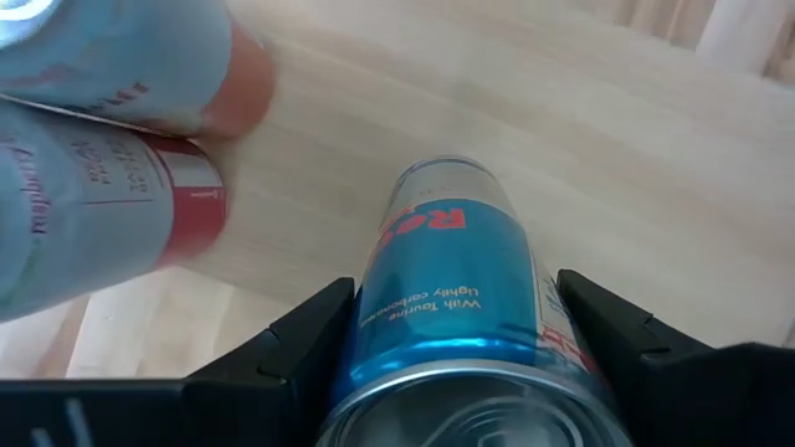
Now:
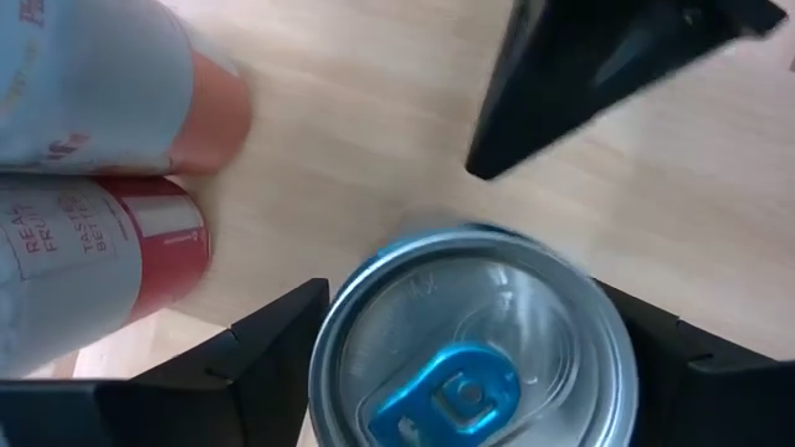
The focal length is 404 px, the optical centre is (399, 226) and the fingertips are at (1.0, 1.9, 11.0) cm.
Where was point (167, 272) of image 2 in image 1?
[191, 223]
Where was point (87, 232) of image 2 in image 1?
[132, 173]
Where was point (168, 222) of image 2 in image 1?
[194, 178]
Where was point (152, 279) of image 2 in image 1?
[179, 227]
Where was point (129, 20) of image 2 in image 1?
out of view
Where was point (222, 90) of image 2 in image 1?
[253, 61]
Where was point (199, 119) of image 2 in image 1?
[230, 85]
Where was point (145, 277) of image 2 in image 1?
[175, 223]
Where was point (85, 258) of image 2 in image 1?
[130, 196]
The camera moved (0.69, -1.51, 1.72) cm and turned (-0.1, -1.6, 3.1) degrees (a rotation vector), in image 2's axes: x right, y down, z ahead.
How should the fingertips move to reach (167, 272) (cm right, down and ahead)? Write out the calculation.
Same point in image 1: (191, 223)
Lens distortion: small
Without the rotation = (191, 223) rotated by (0.1, 1.6, -3.1) degrees = (205, 233)
Disparity in y = 233 - 272 = -39 px
Pixels from centre = 233 - 226 = 7 px
Depth = (focal length · move down - pixels from centre · move ahead) / disparity = (404 · (-1.51) - 7 · 1.72) / (-39) = (-610.04 - 12.04) / (-39) = -622.08 / (-39) = 16.0 cm
Right of the camera ≈ -9.4 cm
Down from the camera ≈ 1.8 cm
From the fingertips = (right, down, depth) - fingertips = (-9.4, 1.8, 16.0) - (1.0, 1.9, 11.0) = (-10.4, -0.1, 5.0) cm
Between the fingers? no
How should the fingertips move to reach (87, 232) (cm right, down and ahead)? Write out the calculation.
Same point in image 1: (132, 173)
Lens distortion: small
Without the rotation = (132, 173) rotated by (0.1, 1.6, -3.1) degrees = (145, 187)
Disparity in x = 145 - 87 = 58 px
Pixels from centre = 145 - 399 = -254 px
Depth = (focal length · move right - pixels from centre · move ahead) / disparity = (404 · 0.69 - (-254) · 1.72) / 58 = (278.76 - (-436.88)) / 58 = 715.64 / 58 = 12.3 cm
Right of the camera = (x - centre x) · depth / focal length = (87 - 399) · 12.3 / 404 = -9.5 cm
Down from the camera = (y - centre y) · depth / focal length = (232 - 226) · 12.3 / 404 = 0.2 cm
From the fingertips = (right, down, depth) - fingertips = (-9.5, 0.2, 12.3) - (1.0, 1.9, 11.0) = (-10.5, -1.7, 1.3) cm
Between the fingers? no
